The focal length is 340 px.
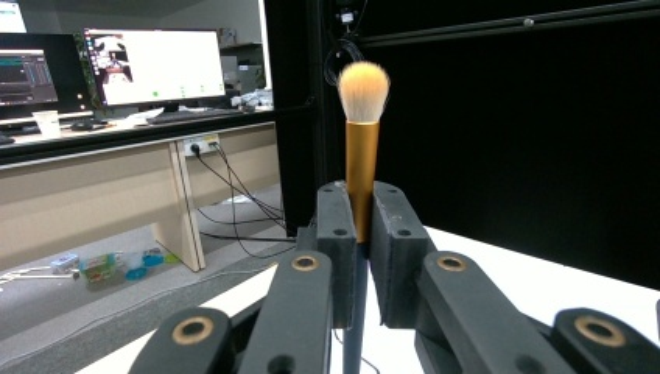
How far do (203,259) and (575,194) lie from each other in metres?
1.576

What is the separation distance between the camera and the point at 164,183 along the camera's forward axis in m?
1.468

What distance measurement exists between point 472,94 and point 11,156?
1.216 metres

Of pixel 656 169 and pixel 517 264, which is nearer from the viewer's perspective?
pixel 517 264

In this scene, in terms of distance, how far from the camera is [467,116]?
1.062 metres

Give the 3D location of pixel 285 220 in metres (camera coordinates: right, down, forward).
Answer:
(-0.202, 0.149, 1.539)

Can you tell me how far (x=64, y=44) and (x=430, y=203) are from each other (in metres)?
1.674

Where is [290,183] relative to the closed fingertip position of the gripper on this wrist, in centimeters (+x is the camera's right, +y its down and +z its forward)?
(-18.3, -2.7, 136.5)

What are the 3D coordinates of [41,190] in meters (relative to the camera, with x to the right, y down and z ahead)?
(-1.030, 0.011, 1.195)

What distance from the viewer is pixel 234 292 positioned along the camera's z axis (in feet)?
1.541

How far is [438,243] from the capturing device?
52.2 centimetres

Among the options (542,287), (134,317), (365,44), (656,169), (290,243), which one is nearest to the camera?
(542,287)

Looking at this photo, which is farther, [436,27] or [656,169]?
[436,27]

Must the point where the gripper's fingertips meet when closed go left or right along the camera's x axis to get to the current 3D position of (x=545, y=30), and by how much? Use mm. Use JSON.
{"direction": "right", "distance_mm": 549}

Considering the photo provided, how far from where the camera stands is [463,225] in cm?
117.5

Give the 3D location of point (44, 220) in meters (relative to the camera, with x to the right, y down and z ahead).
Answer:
(-1.043, 0.120, 1.223)

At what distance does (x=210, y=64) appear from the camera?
1.790 metres

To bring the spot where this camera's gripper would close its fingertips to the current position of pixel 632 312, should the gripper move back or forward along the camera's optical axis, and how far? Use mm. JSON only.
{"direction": "forward", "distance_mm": 250}

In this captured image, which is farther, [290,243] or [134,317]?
[290,243]

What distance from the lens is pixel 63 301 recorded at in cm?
154.6

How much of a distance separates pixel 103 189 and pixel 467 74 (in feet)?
4.568

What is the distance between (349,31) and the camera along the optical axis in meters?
1.212

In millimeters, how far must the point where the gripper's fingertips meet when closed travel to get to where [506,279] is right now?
397

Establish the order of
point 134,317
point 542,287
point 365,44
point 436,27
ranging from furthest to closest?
point 134,317, point 365,44, point 436,27, point 542,287

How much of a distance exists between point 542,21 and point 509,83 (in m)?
0.167

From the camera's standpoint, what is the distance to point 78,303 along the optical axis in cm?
152.5

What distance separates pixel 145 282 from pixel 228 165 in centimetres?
71.2
